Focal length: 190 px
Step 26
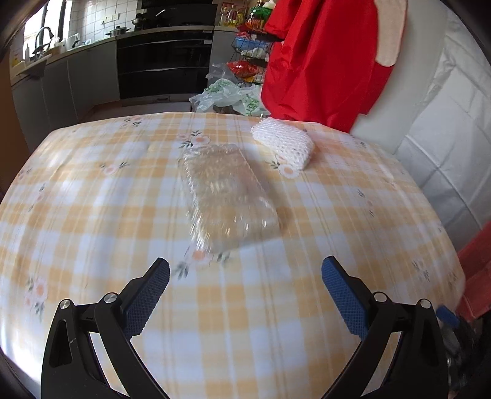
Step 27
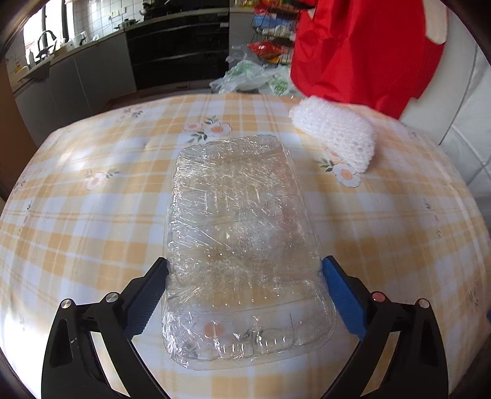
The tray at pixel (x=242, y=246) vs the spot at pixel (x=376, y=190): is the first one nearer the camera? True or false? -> True.
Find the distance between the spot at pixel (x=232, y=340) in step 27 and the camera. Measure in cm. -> Looks like 10.3 cm.
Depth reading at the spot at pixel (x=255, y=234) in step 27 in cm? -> Close to 14.3 cm.
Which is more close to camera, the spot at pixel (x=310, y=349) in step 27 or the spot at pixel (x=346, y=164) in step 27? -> The spot at pixel (x=310, y=349) in step 27 is closest.
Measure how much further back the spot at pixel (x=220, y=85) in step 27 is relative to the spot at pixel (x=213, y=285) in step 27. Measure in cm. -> The spot at pixel (x=220, y=85) in step 27 is farther by 80.5 cm.
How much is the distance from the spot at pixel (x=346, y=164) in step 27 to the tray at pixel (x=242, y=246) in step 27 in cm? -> approx 17.3 cm
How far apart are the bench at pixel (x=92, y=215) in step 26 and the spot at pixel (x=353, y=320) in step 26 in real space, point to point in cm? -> Straight line: 29.8 cm.
